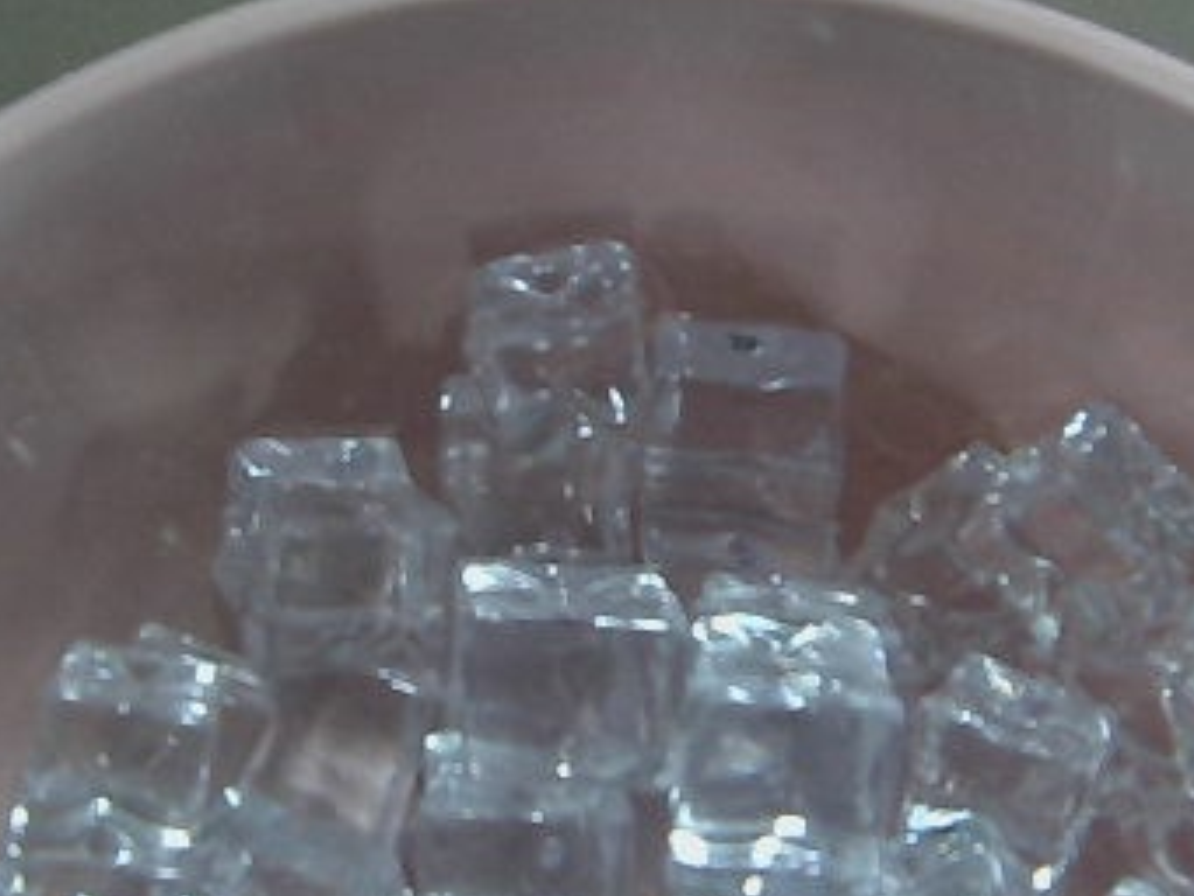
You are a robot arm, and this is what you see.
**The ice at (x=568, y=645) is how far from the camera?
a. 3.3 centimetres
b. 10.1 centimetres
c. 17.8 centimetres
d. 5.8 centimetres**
c. 17.8 centimetres

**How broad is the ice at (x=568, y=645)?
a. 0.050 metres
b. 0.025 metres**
b. 0.025 metres

